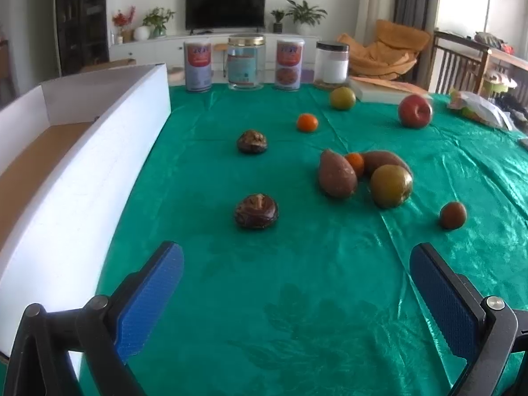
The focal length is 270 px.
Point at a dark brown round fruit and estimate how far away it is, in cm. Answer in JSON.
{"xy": [258, 211], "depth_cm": 25.4}
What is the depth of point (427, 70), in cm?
231.7
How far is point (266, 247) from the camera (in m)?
0.242
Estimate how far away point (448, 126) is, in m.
0.544
